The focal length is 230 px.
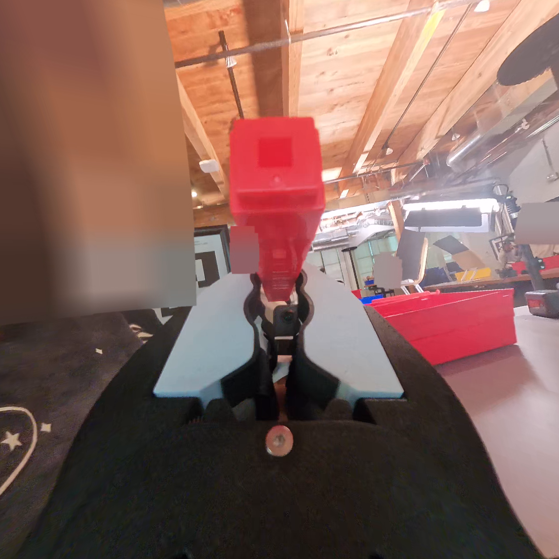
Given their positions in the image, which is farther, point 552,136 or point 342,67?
point 552,136

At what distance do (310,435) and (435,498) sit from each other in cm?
2.4

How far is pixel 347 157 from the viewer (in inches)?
178.35

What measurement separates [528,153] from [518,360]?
20.493 ft

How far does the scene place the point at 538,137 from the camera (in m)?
4.125

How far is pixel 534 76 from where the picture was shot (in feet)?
4.351

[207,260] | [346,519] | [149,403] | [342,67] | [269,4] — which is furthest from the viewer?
[342,67]

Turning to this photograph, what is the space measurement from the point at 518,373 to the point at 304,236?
17.43 inches

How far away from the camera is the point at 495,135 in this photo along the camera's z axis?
3.388 metres

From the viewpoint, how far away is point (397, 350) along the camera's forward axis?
7.6 cm

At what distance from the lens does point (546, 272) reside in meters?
1.786

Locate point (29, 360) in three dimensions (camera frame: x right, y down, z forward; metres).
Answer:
(-0.190, 0.061, 0.178)

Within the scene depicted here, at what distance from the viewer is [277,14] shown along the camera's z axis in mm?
2111

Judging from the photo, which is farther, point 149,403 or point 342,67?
point 342,67

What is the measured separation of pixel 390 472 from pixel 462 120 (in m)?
5.433

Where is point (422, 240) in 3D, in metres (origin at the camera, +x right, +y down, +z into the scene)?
(0.711, -0.194, 1.170)

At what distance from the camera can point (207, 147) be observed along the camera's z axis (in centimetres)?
323.0
